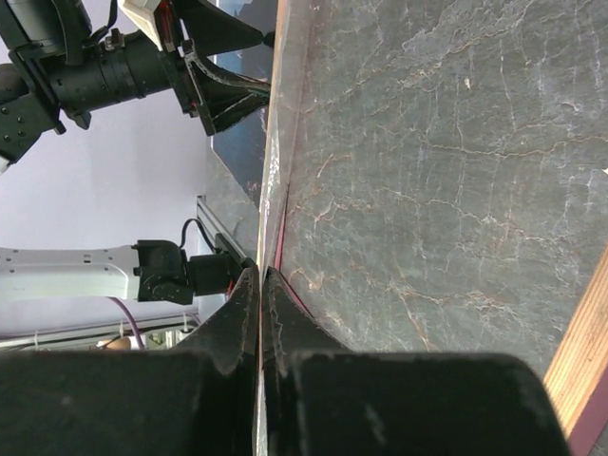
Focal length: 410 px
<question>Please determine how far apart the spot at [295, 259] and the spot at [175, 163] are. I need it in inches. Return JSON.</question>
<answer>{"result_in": 20.9}</answer>
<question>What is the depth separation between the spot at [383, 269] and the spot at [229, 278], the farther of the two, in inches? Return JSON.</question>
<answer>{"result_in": 12.6}</answer>
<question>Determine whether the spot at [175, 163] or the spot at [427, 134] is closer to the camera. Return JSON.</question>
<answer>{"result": "spot at [427, 134]"}</answer>
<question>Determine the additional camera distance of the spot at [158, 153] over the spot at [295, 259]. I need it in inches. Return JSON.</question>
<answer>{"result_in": 16.1}</answer>
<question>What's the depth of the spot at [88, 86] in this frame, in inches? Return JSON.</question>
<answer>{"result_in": 14.0}</answer>
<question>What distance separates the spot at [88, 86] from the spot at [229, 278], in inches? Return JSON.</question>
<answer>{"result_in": 13.2}</answer>
